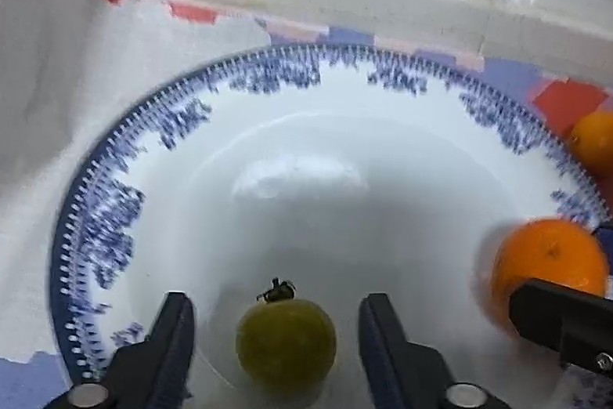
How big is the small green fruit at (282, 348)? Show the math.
Actual size ≈ 2.9 cm
Edges: (253, 383), (319, 305)
Size in pixels = √((319 − 253)² + (383 − 305)²) = 102 px
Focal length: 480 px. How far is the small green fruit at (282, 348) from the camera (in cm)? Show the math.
Depth = focal length × actual size ÷ size in pixels = 480 × 2.9 ÷ 102 = 13.6 cm
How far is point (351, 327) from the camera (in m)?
0.151
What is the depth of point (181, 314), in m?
0.109
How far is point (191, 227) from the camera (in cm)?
17.3
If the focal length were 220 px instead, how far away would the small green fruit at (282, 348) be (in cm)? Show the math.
Depth = focal length × actual size ÷ size in pixels = 220 × 2.9 ÷ 102 = 6.3 cm
